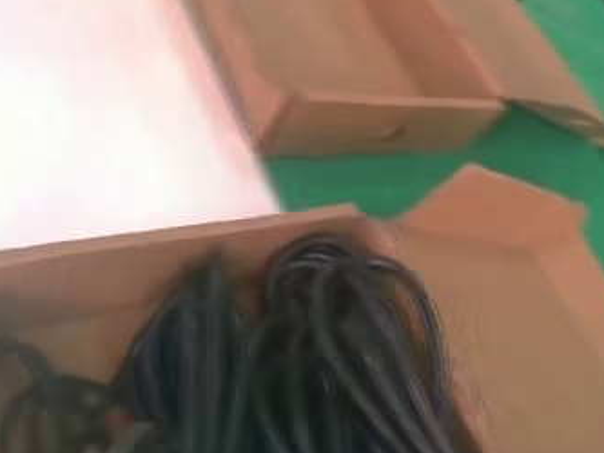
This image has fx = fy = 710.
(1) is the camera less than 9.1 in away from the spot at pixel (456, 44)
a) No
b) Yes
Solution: a)
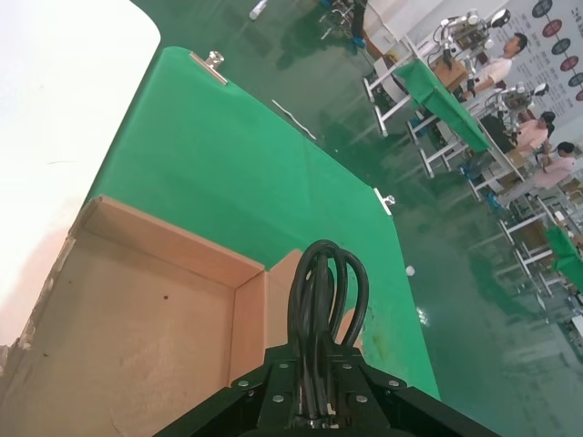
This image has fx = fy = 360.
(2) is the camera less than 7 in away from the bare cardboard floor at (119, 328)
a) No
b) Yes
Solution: a)
